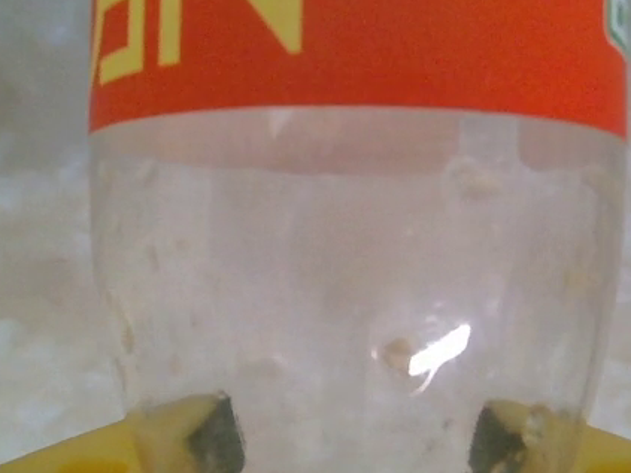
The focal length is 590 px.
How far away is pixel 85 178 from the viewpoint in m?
0.258

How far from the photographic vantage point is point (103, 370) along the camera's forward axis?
24.4 centimetres

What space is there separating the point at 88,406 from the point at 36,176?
0.100 m

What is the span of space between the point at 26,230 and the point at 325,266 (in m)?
0.228

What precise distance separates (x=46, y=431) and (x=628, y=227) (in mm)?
264

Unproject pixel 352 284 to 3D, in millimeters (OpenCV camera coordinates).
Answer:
(4, 5, 61)

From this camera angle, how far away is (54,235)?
25.4cm

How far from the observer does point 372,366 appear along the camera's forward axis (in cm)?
6.1

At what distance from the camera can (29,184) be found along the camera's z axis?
25.8 centimetres

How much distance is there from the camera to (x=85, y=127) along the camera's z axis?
0.261 metres

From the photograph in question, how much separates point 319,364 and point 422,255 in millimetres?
16

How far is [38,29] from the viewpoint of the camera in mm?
271

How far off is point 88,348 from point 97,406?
2.3cm

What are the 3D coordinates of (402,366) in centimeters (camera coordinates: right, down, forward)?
(0.9, 1.3, 6.1)

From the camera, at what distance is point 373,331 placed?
0.061 metres

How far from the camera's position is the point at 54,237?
0.254 m

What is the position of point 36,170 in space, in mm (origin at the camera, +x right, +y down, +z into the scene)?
(-120, -29, 259)
